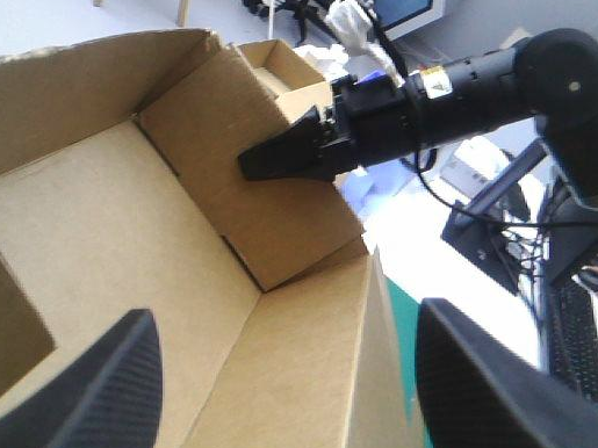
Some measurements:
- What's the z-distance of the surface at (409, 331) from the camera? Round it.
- Around 83 cm
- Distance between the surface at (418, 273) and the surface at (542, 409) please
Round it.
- Around 100 cm
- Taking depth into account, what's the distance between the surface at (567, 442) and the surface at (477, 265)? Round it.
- Around 114 cm
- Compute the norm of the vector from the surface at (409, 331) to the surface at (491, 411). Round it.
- Around 77 cm
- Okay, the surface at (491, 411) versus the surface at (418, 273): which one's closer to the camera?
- The surface at (491, 411)
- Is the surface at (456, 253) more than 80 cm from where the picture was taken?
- Yes
